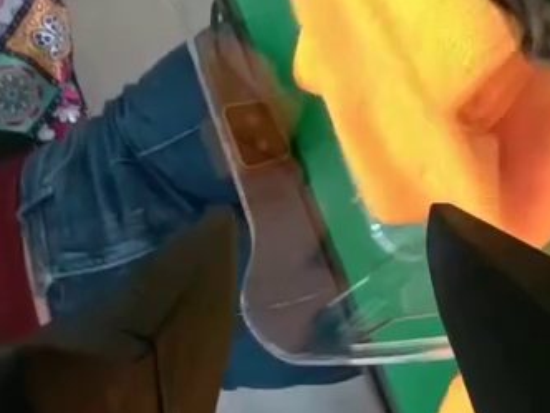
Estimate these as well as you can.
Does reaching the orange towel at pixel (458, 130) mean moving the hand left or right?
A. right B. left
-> A
